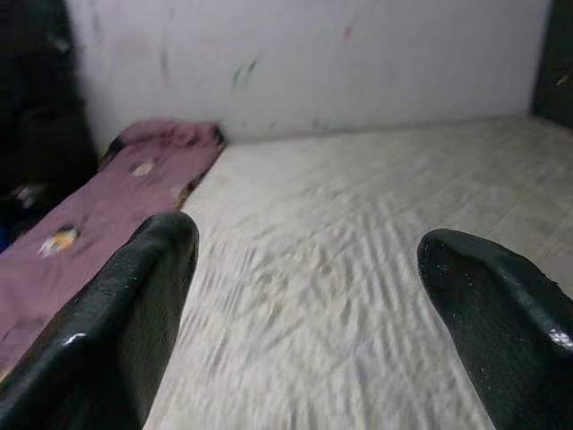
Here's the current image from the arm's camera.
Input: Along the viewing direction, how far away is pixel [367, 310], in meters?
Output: Maybe 0.608 meters.
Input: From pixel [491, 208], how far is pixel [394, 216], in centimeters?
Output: roughly 22.7 centimeters
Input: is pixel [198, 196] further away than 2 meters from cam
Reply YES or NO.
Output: NO.
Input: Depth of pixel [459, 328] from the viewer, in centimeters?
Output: The camera is 8.4 centimeters from pixel [459, 328].
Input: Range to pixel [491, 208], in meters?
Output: 0.852 meters, roughly.
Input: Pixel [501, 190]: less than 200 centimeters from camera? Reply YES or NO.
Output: YES.
